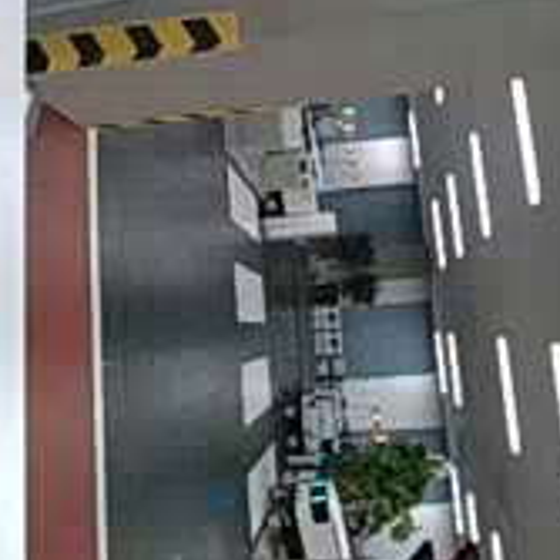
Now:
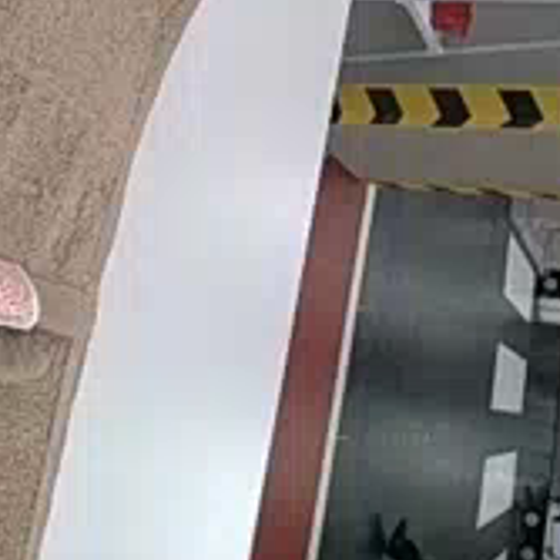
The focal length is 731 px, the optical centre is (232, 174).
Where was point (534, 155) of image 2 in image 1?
[223, 75]
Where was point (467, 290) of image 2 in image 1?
[197, 219]
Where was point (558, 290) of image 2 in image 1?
[277, 209]
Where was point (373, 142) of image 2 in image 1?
[85, 85]
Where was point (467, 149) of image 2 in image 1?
[166, 78]
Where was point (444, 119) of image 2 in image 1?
[140, 52]
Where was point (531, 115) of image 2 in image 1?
[211, 39]
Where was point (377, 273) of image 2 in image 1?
[112, 212]
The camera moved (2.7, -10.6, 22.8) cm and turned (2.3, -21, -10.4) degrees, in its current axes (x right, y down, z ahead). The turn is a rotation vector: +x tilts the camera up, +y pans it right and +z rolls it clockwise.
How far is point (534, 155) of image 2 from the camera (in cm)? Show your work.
Match in image 1: (223, 75)
Lens distortion: small
With the camera's turn undone = (223, 75) rotated by (-2.3, 21, 10.4) degrees = (517, 125)
Shift in y = 125 - 155 = -30 px
Pixels from centre = 125 - 174 = -49 px
Depth = (focal length · move down - pixels from centre · move ahead) / shift = (731 · (-10.6) - (-49) · 22.8) / (-30) = (-7748.6 - (-1117.2)) / (-30) = -6631.4 / (-30) = 221.0 cm
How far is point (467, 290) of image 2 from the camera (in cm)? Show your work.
Match in image 1: (197, 219)
Lens distortion: small
With the camera's turn undone = (197, 219) rotated by (-2.3, 21, 10.4) degrees = (461, 270)
Shift in y = 270 - 290 = -20 px
Pixels from centre = 270 - 174 = 96 px
Depth = (focal length · move down - pixels from centre · move ahead) / shift = (731 · (-10.6) - 96 · 22.8) / (-20) = (-7748.6 - 2188.8) / (-20) = -9937.4 / (-20) = 496.9 cm
